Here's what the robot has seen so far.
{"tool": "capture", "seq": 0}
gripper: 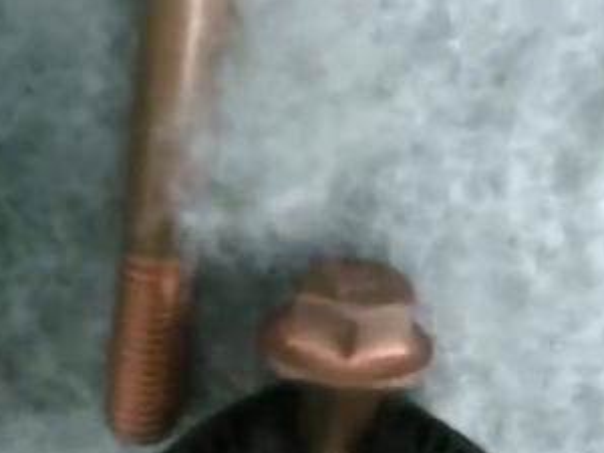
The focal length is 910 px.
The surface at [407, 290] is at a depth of 102 millimeters.
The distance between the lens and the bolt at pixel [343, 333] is 97 millimeters.
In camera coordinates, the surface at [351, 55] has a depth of 101 millimeters.
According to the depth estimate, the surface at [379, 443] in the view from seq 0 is 105 millimeters from the camera.
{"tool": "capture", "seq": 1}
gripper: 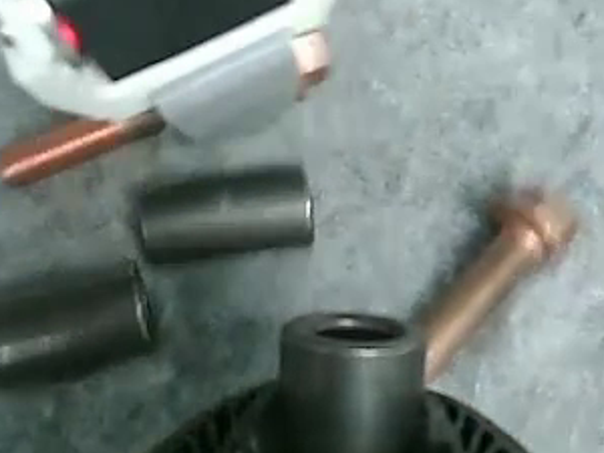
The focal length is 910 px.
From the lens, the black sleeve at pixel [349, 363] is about 110 millimeters away.
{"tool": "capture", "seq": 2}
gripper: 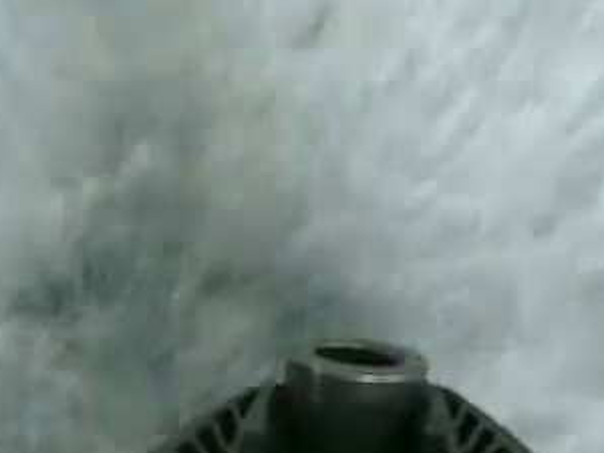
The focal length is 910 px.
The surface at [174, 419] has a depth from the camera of 190 millimeters.
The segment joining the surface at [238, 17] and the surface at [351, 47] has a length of 27 millimeters.
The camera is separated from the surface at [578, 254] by 167 millimeters.
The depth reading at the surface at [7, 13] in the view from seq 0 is 107 millimeters.
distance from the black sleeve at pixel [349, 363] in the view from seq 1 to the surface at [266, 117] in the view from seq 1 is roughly 56 millimeters
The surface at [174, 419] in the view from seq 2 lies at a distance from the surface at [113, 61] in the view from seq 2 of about 79 millimeters.
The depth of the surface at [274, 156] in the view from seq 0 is 106 millimeters.
